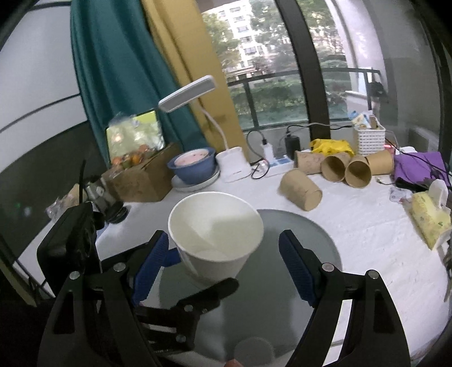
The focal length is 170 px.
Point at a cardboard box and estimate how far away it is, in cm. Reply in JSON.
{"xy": [145, 182], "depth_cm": 52.0}
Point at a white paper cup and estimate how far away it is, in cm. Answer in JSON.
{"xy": [217, 216], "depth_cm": 14.7}
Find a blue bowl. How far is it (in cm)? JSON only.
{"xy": [193, 174], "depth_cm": 54.5}
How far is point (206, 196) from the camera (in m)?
0.152
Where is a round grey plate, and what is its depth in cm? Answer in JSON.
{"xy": [267, 308], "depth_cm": 19.3}
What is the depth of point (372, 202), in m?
0.282
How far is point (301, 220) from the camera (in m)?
0.325
